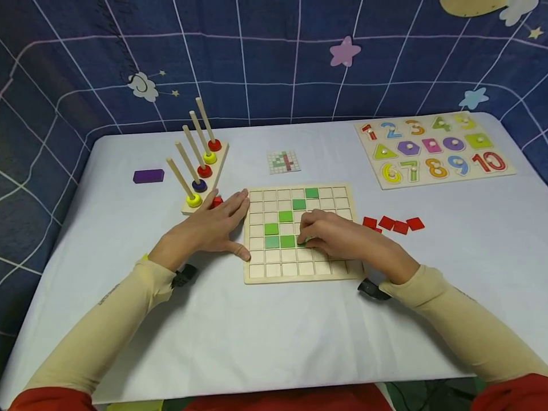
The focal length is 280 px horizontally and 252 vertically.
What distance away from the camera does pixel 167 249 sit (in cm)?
40.7

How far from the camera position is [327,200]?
568 mm

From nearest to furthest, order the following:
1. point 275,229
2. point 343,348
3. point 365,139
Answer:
1. point 343,348
2. point 275,229
3. point 365,139

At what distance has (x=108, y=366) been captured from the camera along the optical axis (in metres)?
0.356

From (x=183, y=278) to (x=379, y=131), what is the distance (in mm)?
564

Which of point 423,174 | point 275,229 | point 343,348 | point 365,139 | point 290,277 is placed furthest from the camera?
point 365,139

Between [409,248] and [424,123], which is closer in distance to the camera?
[409,248]

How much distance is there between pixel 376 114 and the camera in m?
0.709

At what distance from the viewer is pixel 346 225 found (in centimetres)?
41.9

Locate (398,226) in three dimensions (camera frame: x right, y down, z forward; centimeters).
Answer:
(24.2, 4.6, 53.1)

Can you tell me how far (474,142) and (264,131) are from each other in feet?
1.632

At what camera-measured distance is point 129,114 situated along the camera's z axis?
675 millimetres

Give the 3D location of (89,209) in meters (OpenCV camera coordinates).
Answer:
(-0.385, 0.010, 0.579)

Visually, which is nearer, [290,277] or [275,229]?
[290,277]

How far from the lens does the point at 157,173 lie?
2.031 ft

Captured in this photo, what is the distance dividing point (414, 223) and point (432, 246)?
5.6 cm

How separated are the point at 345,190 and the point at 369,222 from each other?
0.299 feet

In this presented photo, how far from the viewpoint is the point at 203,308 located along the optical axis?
0.463m

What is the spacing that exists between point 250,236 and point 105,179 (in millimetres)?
369

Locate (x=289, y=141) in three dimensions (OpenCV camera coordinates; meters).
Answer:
(0.039, -0.174, 0.677)

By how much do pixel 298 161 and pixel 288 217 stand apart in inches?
6.59

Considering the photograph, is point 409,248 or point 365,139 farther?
point 365,139

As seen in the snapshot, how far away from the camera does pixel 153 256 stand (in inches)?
15.96
